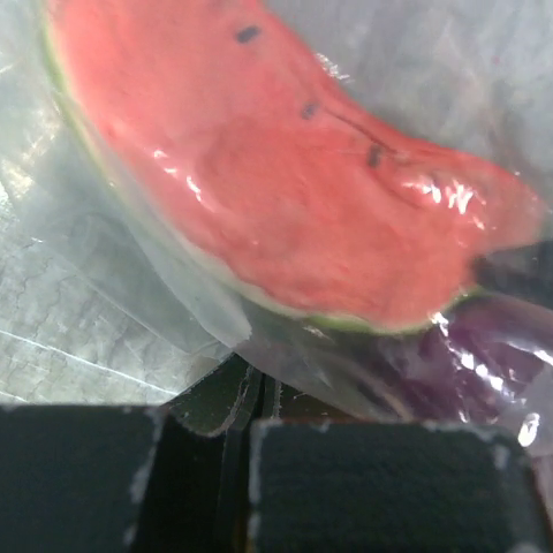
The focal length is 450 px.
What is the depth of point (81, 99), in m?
0.107
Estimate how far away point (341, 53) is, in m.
0.126
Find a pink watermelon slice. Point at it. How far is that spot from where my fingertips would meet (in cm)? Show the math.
Where the fingertips would meet: at (273, 333), depth: about 14.9 cm
Pink watermelon slice: at (293, 196), depth: about 12.5 cm
Ahead = object depth - fingertip depth = 12.5 - 14.9 = -2.4 cm
Right of the fingertips: about 0.6 cm
Down from the fingertips: about -4.1 cm
Distance = sqrt(ahead^2 + right^2 + down^2) = sqrt((-2.4)^2 + 0.6^2 + (-4.1)^2) = 4.8 cm
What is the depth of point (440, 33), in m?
0.129
